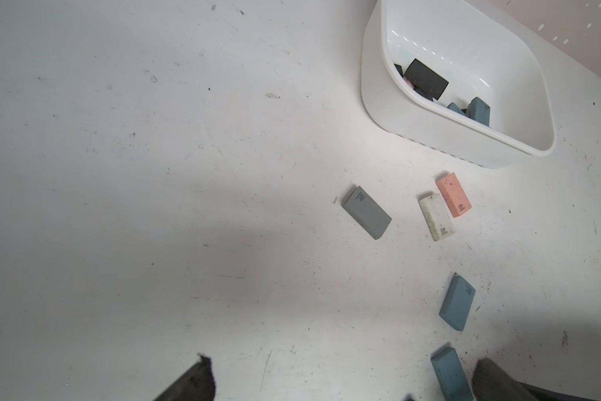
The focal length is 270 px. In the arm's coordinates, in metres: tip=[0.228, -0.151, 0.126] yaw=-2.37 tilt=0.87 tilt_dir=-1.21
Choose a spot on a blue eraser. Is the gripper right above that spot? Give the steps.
Blue eraser: at (457, 303)
Going straight down, the gripper lands at: (271, 340)
Gap right in the image ≈ 0.178 m
Gap up in the image ≈ 0.024 m
Image right, in the arm's axes = (cos(yaw), sin(yaw)) = (cos(-2.37), sin(-2.37)) = (-0.717, -0.697)
Image up, in the arm's axes = (-sin(yaw), cos(yaw)) = (0.697, -0.717)
Move = gap right × image right + gap up × image up = 0.178 × (-0.717, -0.697) + 0.024 × (0.697, -0.717) = (-0.111, -0.141) m
Goal = tip + move = (0.228, -0.151) + (-0.111, -0.141) = (0.117, -0.292) m
Length of the move = √((-0.111)² + (-0.141)²) = 0.179 m
Lined up (within 0.02 m)? 0.179 ≥ 0.02, so no
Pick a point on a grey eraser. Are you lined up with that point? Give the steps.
Grey eraser: at (361, 207)
Going straight down, the gripper lands at: (271, 340)
Gap right in the image ≈ 0.073 m
Gap up in the image ≈ 0.104 m
Image right, in the arm's axes = (cos(yaw), sin(yaw)) = (cos(-2.37), sin(-2.37)) = (-0.717, -0.697)
Image up, in the arm's axes = (-sin(yaw), cos(yaw)) = (0.697, -0.717)
Move = gap right × image right + gap up × image up = 0.073 × (-0.717, -0.697) + 0.104 × (0.697, -0.717) = (0.020, -0.125) m
Goal = tip + move = (0.228, -0.151) + (0.020, -0.125) = (0.248, -0.276) m
Length of the move = √(0.020² + (-0.125)²) = 0.127 m
Lined up (within 0.02 m)? 0.127 ≥ 0.02, so no
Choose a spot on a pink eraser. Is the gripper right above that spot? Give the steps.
Pink eraser: at (449, 185)
Going straight down, the gripper lands at: (271, 340)
Gap right in the image ≈ 0.185 m
Gap up in the image ≈ 0.143 m
Image right, in the arm's axes = (cos(yaw), sin(yaw)) = (cos(-2.37), sin(-2.37)) = (-0.717, -0.697)
Image up, in the arm's axes = (-sin(yaw), cos(yaw)) = (0.697, -0.717)
Move = gap right × image right + gap up × image up = 0.185 × (-0.717, -0.697) + 0.143 × (0.697, -0.717) = (-0.033, -0.231) m
Goal = tip + move = (0.228, -0.151) + (-0.033, -0.231) = (0.195, -0.382) m
Length of the move = √((-0.033)² + (-0.231)²) = 0.233 m
Lined up (within 0.02 m)? 0.233 ≥ 0.02, so no
